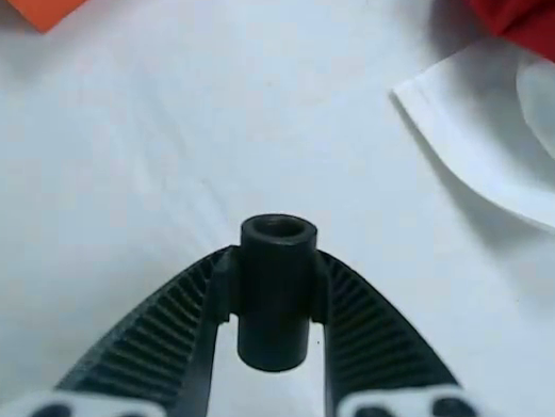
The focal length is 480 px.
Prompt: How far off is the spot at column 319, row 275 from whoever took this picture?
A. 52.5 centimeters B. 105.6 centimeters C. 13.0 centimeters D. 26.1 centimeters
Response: C.

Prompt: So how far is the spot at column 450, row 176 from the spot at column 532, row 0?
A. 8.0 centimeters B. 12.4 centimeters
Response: A.

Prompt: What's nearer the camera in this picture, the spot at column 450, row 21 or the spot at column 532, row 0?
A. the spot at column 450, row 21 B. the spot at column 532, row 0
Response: B.

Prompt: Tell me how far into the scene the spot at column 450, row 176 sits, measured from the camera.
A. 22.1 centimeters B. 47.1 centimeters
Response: A.

